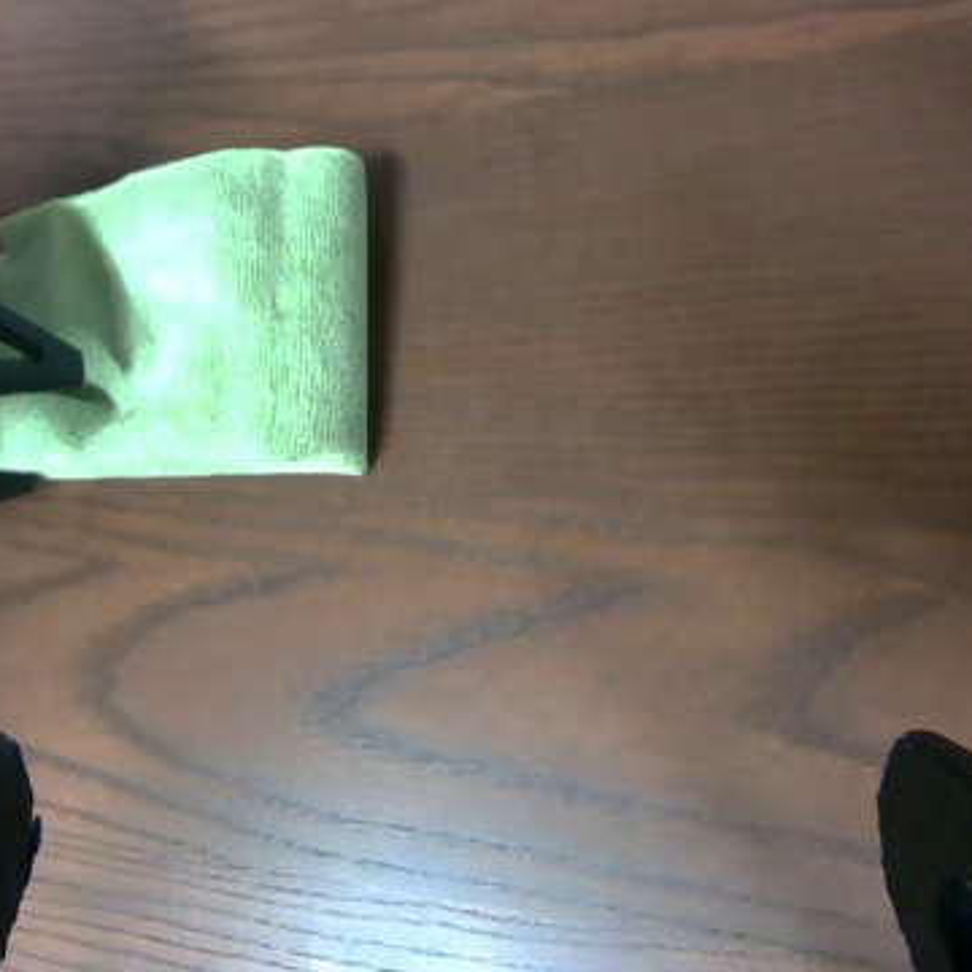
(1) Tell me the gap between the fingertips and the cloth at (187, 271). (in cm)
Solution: 24.7 centimetres
